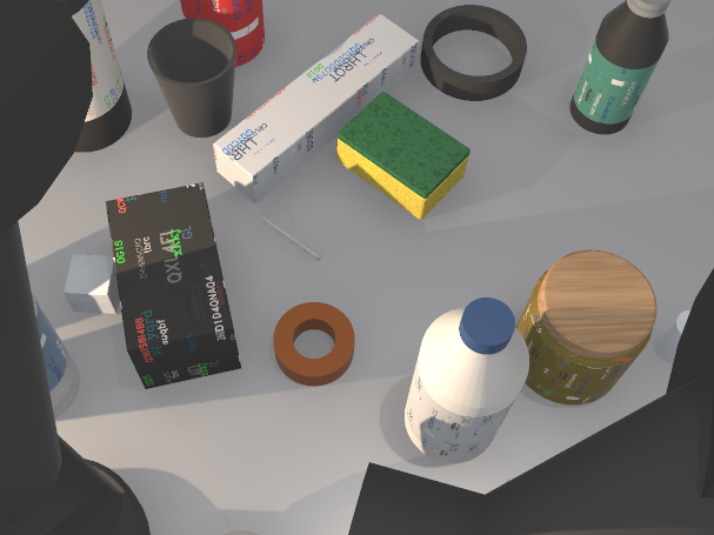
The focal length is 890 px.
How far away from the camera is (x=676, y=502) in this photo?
0.327m

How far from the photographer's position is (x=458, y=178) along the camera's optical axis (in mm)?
740

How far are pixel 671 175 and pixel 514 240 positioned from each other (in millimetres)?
152

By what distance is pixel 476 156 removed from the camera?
76.4 cm

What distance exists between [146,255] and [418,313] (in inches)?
8.32

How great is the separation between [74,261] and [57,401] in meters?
0.107

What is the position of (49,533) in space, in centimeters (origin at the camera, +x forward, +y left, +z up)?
(42.6, 14.8, -12.9)

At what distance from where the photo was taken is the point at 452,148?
720 millimetres

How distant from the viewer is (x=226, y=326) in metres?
0.599

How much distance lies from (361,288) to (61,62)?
1.550 feet

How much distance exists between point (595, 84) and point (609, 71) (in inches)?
0.87

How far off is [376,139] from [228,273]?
0.528 ft

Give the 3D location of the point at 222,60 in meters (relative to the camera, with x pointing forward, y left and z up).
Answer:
(0.742, 0.112, 0.173)

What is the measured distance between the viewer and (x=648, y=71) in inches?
28.12

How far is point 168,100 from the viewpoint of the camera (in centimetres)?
72.2

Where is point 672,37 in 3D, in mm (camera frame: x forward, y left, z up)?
(837, -291, 213)

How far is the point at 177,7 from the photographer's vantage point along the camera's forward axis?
0.834 meters

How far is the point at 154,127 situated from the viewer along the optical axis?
2.514ft
